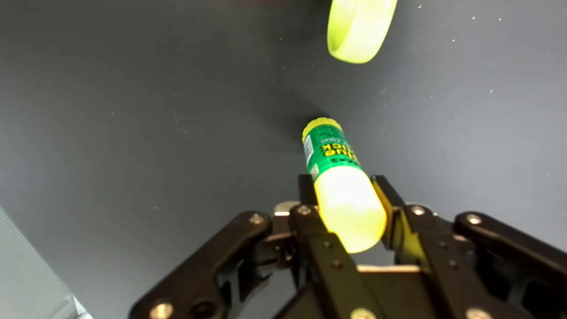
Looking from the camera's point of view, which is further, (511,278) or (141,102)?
(141,102)

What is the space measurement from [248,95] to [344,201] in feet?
0.393

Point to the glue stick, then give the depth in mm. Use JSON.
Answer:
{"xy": [330, 148], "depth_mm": 182}

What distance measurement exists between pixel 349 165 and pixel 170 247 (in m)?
0.193

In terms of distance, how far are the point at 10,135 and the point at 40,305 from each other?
3.033 feet

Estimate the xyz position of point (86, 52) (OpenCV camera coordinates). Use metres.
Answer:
(-0.129, -0.071, 0.212)

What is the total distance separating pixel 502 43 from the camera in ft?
0.732

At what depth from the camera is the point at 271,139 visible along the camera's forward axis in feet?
0.803

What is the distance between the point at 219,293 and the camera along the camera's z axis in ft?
0.286

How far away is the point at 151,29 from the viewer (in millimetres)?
208

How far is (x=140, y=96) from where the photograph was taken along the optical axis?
0.226m

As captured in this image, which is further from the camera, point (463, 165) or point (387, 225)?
point (463, 165)

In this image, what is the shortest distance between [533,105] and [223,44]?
0.232 metres

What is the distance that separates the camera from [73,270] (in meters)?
0.291

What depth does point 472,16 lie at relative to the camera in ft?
0.703

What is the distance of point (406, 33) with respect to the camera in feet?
0.711

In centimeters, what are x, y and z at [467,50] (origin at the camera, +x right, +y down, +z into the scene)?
(12.5, -7.6, 22.4)

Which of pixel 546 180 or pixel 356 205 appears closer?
pixel 356 205
